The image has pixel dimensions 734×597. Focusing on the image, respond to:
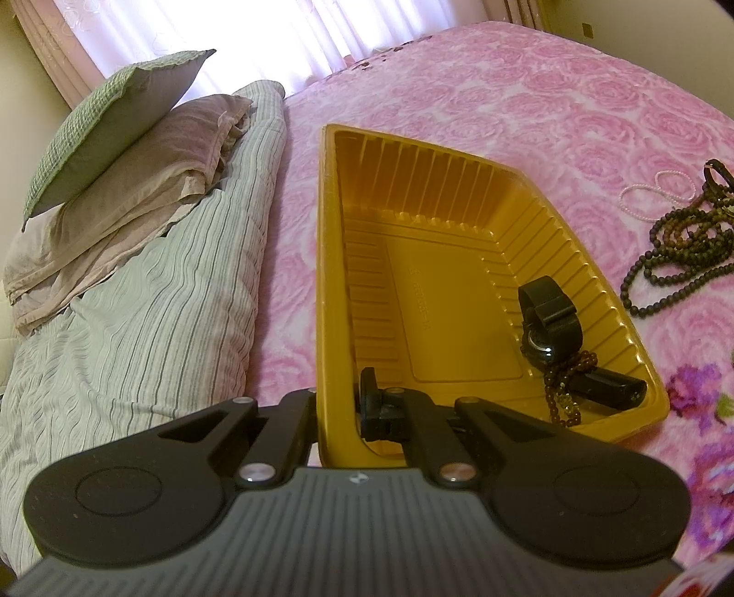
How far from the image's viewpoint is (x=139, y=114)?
1.333 ft

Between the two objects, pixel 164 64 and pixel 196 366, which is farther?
pixel 164 64

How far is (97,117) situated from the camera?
347 millimetres

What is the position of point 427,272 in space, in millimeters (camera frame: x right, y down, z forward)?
(51, -15, 257)

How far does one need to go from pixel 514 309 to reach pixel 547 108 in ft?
1.330

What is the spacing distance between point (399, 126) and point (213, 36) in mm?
1487

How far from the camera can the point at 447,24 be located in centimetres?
136.1

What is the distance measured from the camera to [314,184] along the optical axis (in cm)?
55.0

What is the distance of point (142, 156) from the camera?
0.453 meters

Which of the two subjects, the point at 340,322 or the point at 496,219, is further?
the point at 496,219

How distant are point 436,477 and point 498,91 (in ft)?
2.248

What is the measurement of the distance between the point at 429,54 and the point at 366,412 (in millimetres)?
1075

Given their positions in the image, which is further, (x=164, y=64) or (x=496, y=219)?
(x=164, y=64)

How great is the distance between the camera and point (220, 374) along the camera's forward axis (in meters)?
0.274

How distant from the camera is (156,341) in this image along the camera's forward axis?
26.7 centimetres

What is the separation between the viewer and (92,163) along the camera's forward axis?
1.392 ft

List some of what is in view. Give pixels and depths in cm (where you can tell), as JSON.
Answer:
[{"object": "small bead bracelet", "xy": [562, 391]}, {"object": "black watch", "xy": [548, 316], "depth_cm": 18.0}, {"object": "gold tray", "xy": [330, 256], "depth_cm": 15.4}]

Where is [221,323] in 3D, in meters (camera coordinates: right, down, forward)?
(-0.132, 0.031, 0.306)
